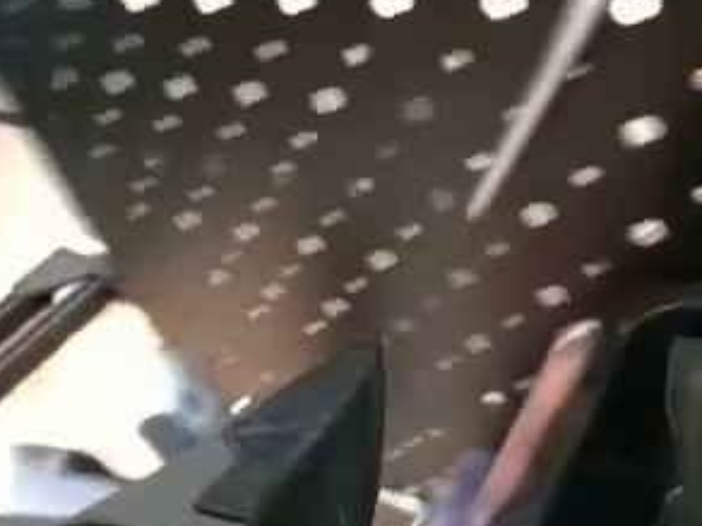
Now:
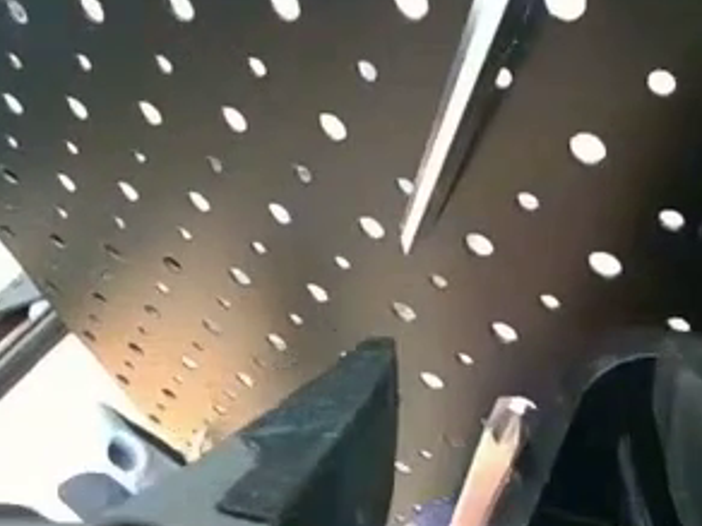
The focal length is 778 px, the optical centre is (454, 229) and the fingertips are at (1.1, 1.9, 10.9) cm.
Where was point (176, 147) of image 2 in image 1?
[269, 124]
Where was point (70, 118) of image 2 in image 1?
[169, 97]
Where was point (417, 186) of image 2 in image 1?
[492, 162]
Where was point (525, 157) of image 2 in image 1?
[583, 139]
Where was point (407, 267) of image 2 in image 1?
[468, 236]
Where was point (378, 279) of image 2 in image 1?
[440, 247]
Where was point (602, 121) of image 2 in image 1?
[653, 108]
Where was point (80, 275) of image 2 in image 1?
[151, 242]
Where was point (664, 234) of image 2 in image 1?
[698, 206]
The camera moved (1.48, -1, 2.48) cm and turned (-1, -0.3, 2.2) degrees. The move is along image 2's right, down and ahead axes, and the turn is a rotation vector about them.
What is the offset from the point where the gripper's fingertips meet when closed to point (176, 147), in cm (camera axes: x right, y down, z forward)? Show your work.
Same point in image 1: (269, 124)
Lens distortion: small
Without the rotation = (269, 124) rotated by (1, 0.3, -2.2) degrees = (269, 117)
Parallax in x = 269 − 176 = 93 px
Pixels from centre = 269 − 454 = -185 px
Depth = (focal length × move right − pixels from centre × move ahead) / parallax = (778 × 1.48 − (-185) × 2.48) / 93 = (1151.44 − (-458.8)) / 93 = 1610.24 / 93 = 17.3 cm
Right of the camera = (x − centre x) × depth / focal length = (176 − 454) × 17.3 / 778 = -6.2 cm
Down from the camera = (y − centre y) × depth / focal length = (147 − 229) × 17.3 / 778 = -1.8 cm
From the fingertips = (right, down, depth) − fingertips = (-6.2, -1.8, 17.3) − (1.1, 1.9, 10.9) = (-7.3, -3.7, 6.4) cm
Between the fingers? no
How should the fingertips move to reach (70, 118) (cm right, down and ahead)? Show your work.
Same point in image 1: (169, 97)
Lens distortion: small
Without the rotation = (169, 97) rotated by (1, 0.3, -2.2) degrees = (168, 94)
Parallax in x = 168 − 70 = 98 px
Pixels from centre = 168 − 454 = -286 px
Depth = (focal length × move right − pixels from centre × move ahead) / parallax = (778 × 1.48 − (-286) × 2.48) / 98 = (1151.44 − (-709.28)) / 98 = 1860.72 / 98 = 19.0 cm
Right of the camera = (x − centre x) × depth / focal length = (70 − 454) × 19.0 / 778 = -9.4 cm
Down from the camera = (y − centre y) × depth / focal length = (118 − 229) × 19.0 / 778 = -2.7 cm
From the fingertips = (right, down, depth) − fingertips = (-9.4, -2.7, 19.0) − (1.1, 1.9, 10.9) = (-10.5, -4.6, 8.1) cm
Between the fingers? no
